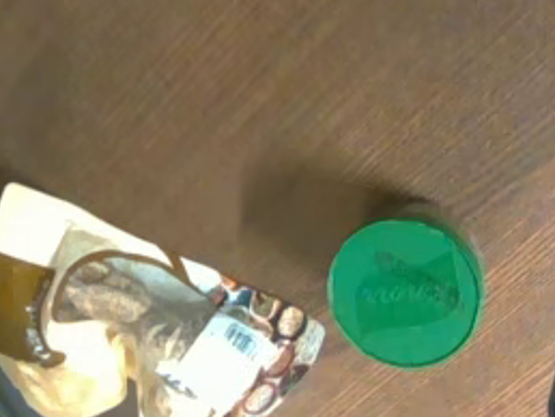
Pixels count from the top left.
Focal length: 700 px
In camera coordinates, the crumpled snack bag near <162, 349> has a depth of 39 centimetres.
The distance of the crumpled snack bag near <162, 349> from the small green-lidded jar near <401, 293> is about 15 centimetres.
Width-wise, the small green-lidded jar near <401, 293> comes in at 7 centimetres.
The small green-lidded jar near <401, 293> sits 31 centimetres from the camera.
